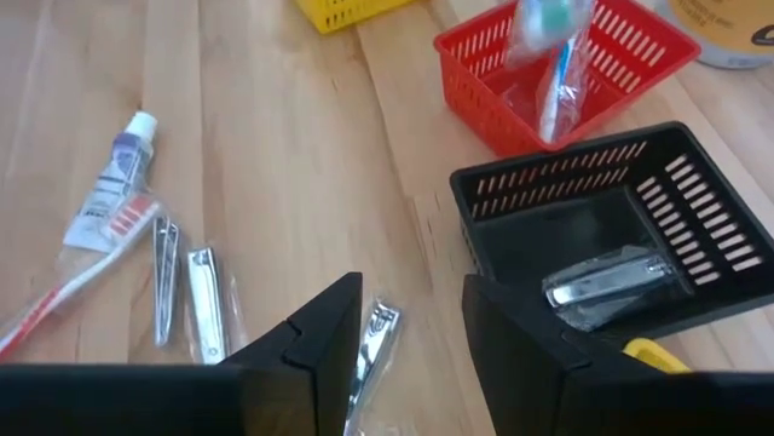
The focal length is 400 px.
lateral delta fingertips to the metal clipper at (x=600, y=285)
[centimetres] Right: 12.2 cm.
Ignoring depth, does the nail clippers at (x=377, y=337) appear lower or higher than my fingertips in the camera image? Lower.
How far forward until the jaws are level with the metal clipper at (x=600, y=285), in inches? 4.5 in.
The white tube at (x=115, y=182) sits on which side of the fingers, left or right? Left.
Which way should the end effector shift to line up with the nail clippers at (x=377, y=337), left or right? Left.
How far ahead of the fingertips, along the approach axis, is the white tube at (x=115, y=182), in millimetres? 160 mm.
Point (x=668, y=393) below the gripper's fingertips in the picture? Yes.
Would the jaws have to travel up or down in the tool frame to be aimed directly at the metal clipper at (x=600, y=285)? Down.
